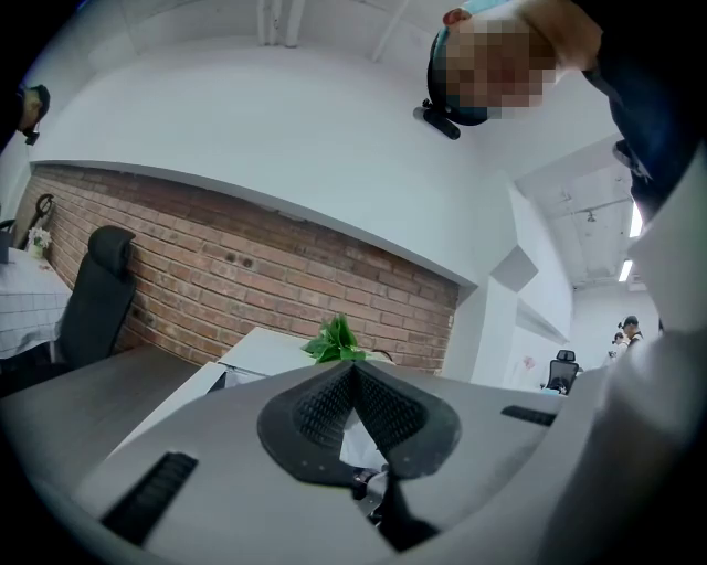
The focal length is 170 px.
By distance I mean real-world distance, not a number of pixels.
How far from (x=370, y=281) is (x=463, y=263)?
487mm

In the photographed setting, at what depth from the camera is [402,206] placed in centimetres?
64.9

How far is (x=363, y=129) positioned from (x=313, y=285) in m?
0.77

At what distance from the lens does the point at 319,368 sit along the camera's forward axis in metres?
0.10

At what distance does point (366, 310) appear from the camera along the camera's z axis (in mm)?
697

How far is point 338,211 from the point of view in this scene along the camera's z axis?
55.4 cm

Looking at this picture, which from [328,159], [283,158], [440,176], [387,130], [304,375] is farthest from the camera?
[440,176]

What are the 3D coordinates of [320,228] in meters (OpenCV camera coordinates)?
(-0.132, -0.211, 0.662)

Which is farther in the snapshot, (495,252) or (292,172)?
(495,252)

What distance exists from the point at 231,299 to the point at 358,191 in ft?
2.04

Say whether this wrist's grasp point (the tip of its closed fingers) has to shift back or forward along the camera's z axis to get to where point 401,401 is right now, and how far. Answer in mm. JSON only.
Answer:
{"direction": "back", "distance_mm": 43}

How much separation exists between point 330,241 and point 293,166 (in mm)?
321

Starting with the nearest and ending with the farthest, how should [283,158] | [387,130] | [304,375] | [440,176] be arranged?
1. [304,375]
2. [283,158]
3. [387,130]
4. [440,176]

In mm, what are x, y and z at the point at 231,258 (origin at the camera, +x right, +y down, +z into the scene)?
(-454, -80, 540)

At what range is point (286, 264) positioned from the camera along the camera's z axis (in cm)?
60.8

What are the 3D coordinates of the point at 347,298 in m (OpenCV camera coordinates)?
(-0.024, 0.075, 0.674)

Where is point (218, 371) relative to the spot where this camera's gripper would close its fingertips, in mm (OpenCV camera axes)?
(-201, 77, 73)

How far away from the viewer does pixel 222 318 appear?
513 mm

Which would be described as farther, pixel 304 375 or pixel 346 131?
pixel 346 131

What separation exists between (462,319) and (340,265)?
28.47 inches

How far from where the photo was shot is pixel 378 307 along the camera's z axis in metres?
0.72

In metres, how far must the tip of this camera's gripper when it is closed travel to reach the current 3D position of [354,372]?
0.01

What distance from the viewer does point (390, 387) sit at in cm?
7.5

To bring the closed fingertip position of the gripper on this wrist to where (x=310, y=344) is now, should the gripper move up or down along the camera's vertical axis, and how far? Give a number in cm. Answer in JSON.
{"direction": "down", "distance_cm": 10.3}

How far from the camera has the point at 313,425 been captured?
64mm

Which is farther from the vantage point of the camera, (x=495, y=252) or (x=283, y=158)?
(x=495, y=252)

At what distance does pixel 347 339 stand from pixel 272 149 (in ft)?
2.29
